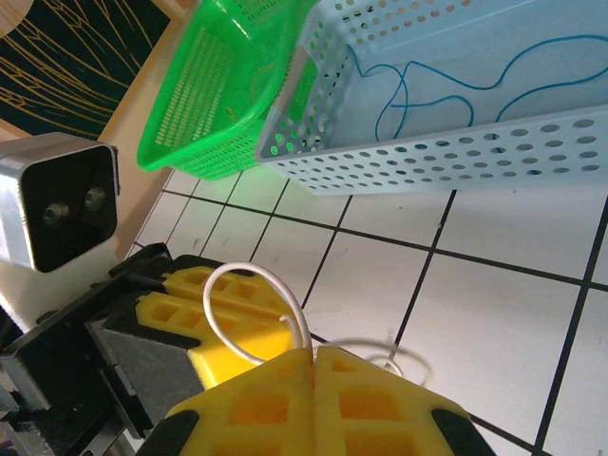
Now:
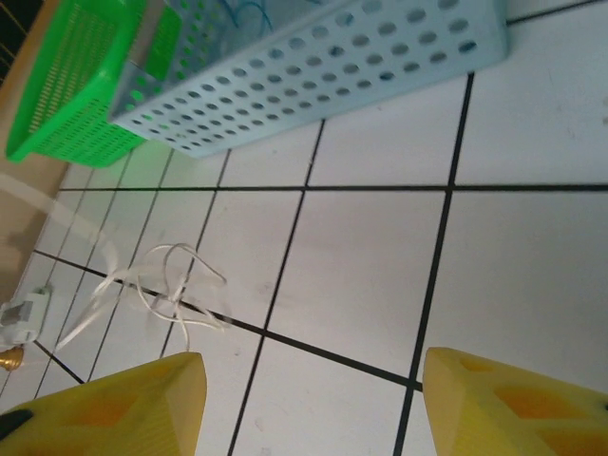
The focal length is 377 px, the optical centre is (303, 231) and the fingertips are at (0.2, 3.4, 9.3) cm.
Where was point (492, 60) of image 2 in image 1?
out of view
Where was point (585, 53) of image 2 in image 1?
out of view
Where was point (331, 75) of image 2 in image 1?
[483, 164]
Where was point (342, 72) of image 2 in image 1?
[494, 164]
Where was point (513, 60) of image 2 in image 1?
out of view
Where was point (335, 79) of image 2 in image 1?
[485, 167]
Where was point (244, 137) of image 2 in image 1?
[372, 189]
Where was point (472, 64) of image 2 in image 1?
out of view
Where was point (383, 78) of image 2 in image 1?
[530, 173]
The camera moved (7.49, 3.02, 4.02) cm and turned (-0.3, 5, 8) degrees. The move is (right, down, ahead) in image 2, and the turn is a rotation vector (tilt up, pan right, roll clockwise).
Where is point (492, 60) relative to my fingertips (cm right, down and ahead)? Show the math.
Match in image 1: out of view, so can't triangulate
Estimated depth ≈ 19.8 cm
Right of the camera ≈ 10.1 cm
Down from the camera ≈ -9.1 cm
From the fingertips = (right, down, depth) − fingertips = (10.1, -9.1, 19.8) − (0.2, 3.4, 9.3) = (9.9, -12.5, 10.5) cm
Is that point where the fingertips would close? no
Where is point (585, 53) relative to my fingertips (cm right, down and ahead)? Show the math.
Match in image 1: out of view, so can't triangulate
Estimated depth ≈ 17.7 cm
Right of the camera ≈ 13.4 cm
Down from the camera ≈ -8.5 cm
From the fingertips = (right, down, depth) − fingertips = (13.4, -8.5, 17.7) − (0.2, 3.4, 9.3) = (13.2, -11.9, 8.4) cm
Is that point where the fingertips would close? no
